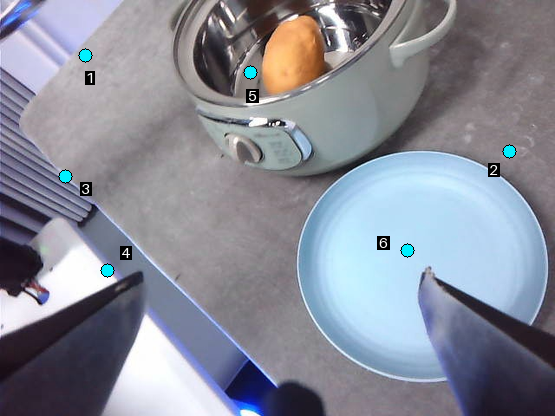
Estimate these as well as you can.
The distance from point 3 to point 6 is 51.1 cm.
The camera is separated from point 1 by 72.8 cm.
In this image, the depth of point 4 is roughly 48.4 cm.
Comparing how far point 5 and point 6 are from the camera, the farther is point 5.
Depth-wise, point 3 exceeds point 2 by 23.4 cm.
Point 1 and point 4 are 45.9 cm apart.
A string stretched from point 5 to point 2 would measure 28.9 cm.
